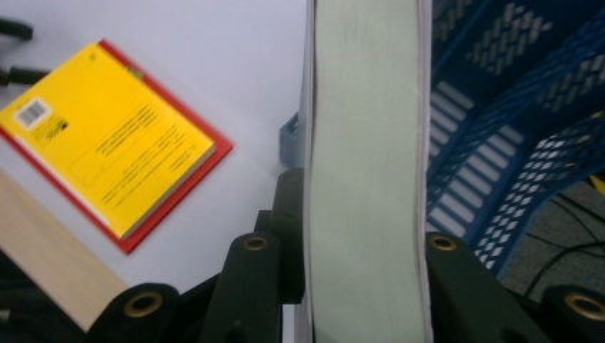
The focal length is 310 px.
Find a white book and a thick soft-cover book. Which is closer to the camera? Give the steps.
White book: pixel (365, 99), depth ≈ 6.3 cm
Thick soft-cover book: pixel (112, 139), depth ≈ 36.4 cm
Depths: 6.3 < 36.4
Closer to the camera: white book
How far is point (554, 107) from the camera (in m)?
0.379
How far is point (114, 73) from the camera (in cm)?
38.8
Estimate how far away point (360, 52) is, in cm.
6.4
